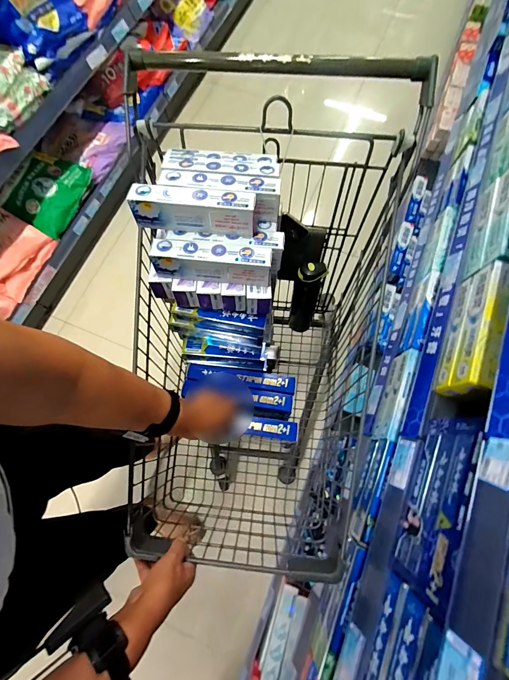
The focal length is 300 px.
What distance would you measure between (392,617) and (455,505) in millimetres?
187

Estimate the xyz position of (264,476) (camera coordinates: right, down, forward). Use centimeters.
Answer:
(2.3, 32.3, 70.8)

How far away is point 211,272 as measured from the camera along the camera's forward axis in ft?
1.669

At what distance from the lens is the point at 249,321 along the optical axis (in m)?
0.574

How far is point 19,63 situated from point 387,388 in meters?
1.421

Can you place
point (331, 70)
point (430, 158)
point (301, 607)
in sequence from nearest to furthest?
point (331, 70) → point (301, 607) → point (430, 158)

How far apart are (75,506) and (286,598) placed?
583mm

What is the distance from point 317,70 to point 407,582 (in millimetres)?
806

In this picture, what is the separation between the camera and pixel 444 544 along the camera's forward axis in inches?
14.91

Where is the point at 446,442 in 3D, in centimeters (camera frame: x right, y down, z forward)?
(29.4, 15.8, 46.0)

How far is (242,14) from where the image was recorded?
1.656 meters

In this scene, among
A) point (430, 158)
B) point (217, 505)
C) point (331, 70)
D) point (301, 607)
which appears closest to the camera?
point (331, 70)

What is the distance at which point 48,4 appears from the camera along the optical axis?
937 millimetres

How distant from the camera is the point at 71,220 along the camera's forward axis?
3.985 feet

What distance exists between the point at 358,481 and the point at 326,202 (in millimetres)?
635

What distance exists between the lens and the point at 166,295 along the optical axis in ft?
1.851

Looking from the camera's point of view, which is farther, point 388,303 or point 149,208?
point 388,303

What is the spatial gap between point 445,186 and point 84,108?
146.4 cm

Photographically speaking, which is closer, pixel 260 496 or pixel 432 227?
pixel 260 496

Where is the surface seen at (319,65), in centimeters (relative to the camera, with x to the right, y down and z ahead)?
(10.8, -45.4, 49.8)

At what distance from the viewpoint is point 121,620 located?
0.352 meters

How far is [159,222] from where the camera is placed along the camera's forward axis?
0.497 meters

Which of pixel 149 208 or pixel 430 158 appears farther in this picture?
pixel 430 158
